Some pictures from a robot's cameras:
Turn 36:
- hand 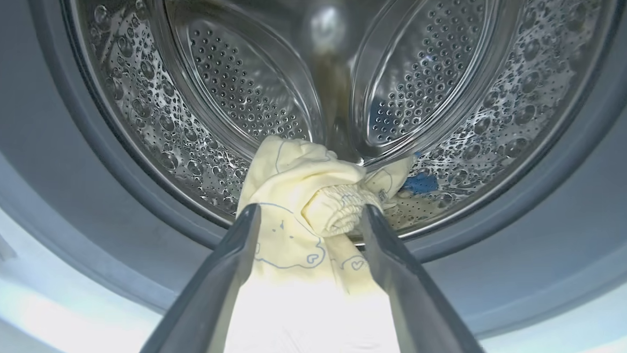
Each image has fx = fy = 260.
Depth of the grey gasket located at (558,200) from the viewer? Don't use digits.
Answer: fourteen centimetres
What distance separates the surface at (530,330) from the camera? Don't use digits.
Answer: fifteen centimetres
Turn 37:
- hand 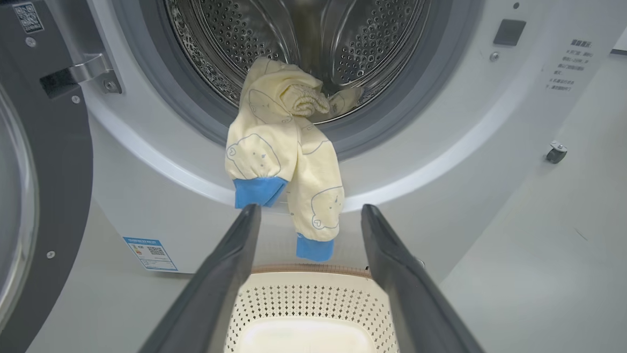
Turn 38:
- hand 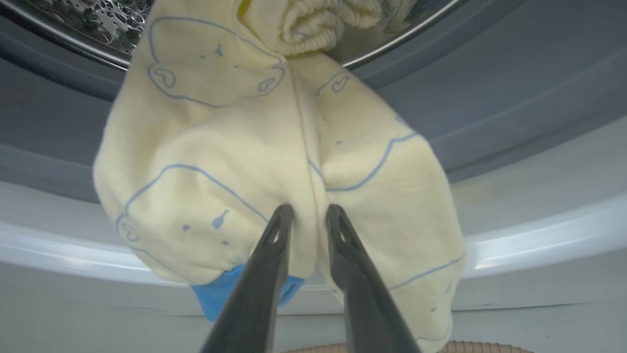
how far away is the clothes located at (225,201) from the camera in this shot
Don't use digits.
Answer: ten centimetres
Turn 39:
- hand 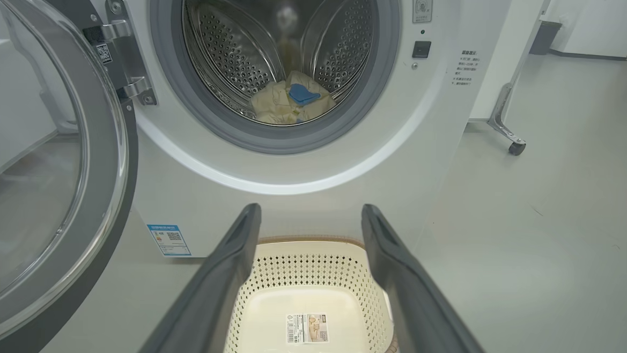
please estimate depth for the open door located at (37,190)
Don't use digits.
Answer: twenty-four centimetres
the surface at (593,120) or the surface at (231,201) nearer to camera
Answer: the surface at (231,201)
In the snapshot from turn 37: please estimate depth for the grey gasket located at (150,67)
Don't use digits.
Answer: twenty-six centimetres
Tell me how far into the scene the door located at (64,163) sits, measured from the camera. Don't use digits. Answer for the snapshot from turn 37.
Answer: twenty-three centimetres
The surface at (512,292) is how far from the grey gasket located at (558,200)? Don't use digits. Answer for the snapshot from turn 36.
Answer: five centimetres
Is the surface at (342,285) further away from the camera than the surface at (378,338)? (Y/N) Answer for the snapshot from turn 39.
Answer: Y
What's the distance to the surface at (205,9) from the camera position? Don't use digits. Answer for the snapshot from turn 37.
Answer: forty-four centimetres
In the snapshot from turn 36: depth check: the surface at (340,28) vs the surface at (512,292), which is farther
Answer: the surface at (340,28)
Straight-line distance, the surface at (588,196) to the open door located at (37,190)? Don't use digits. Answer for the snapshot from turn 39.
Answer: one hundred thirty-five centimetres
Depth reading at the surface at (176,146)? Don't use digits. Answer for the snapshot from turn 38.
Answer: ten centimetres
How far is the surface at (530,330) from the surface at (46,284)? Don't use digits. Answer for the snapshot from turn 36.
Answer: thirty centimetres
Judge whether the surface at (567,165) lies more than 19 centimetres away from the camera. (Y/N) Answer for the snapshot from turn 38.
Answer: N
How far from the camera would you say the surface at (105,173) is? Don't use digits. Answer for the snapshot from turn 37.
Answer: thirty-four centimetres
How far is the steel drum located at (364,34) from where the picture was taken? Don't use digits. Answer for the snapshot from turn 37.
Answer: fifty-one centimetres
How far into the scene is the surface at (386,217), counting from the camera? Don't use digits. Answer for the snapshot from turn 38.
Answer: ten centimetres
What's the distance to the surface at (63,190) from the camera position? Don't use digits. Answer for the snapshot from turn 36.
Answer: twelve centimetres
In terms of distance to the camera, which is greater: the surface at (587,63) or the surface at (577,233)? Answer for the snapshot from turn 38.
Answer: the surface at (577,233)
